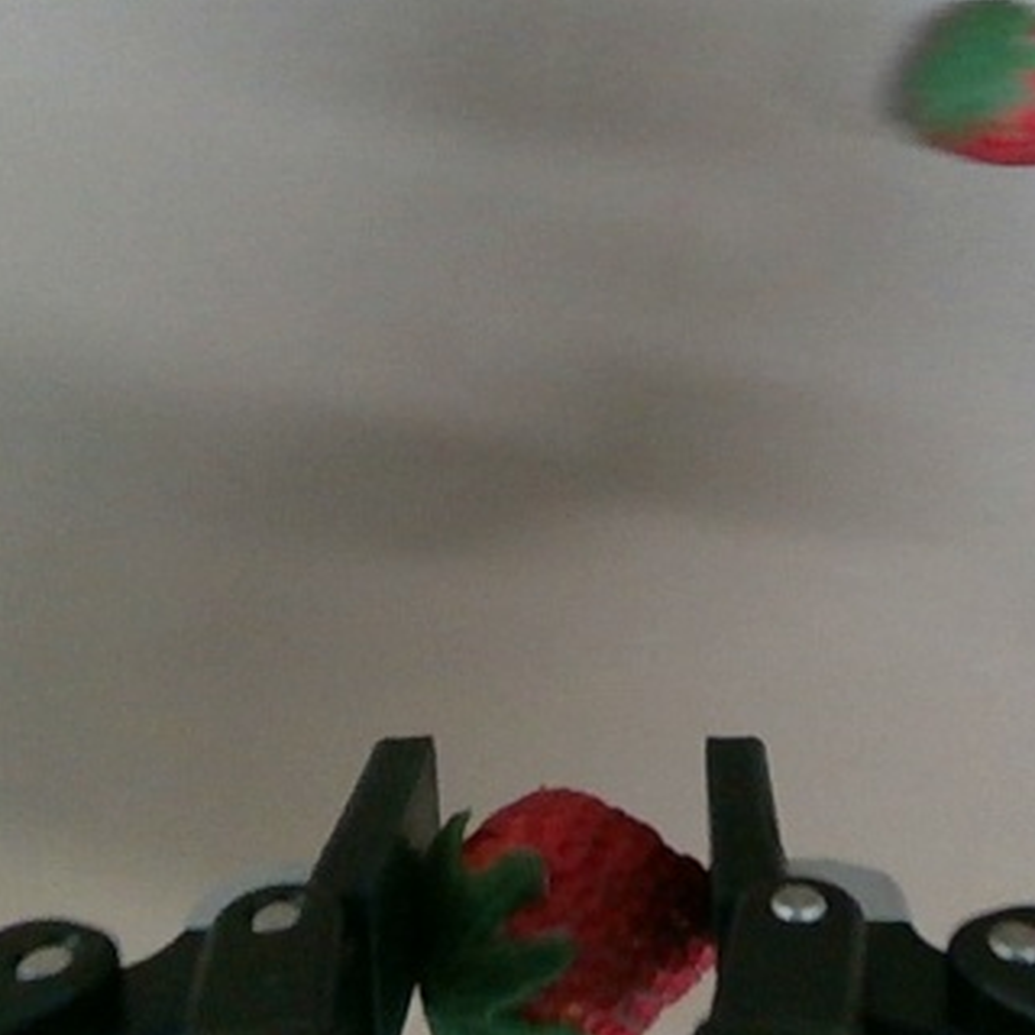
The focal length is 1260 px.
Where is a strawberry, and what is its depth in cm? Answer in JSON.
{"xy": [991, 88], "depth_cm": 23.1}
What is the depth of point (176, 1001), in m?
0.110
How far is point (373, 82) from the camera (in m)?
0.271
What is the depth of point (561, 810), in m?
0.143
